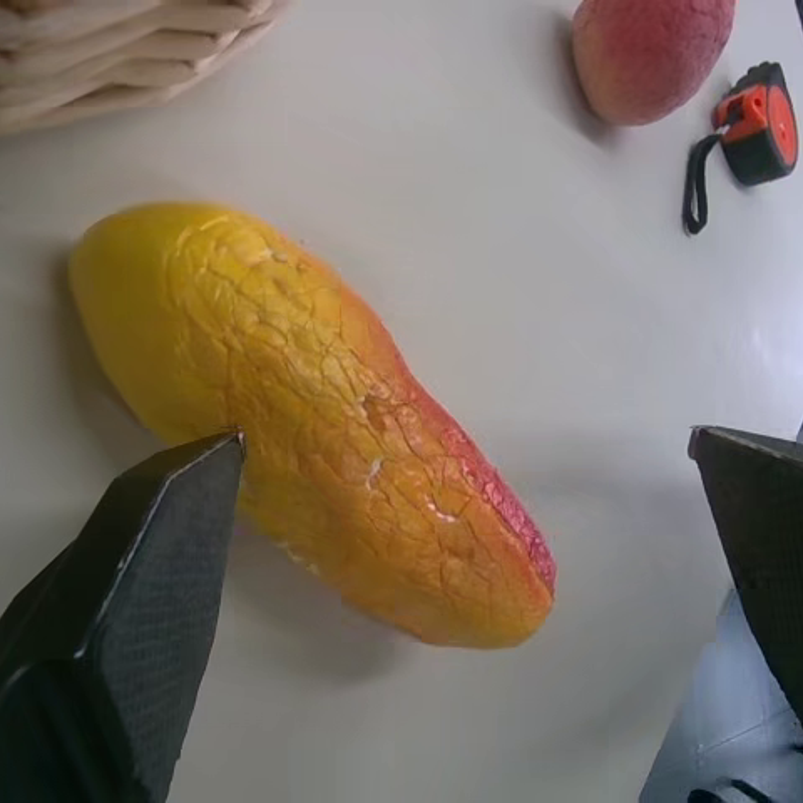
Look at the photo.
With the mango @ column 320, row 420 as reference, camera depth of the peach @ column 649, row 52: farther.
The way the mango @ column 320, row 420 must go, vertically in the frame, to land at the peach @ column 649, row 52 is up.
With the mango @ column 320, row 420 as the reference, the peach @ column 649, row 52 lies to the right in the picture.
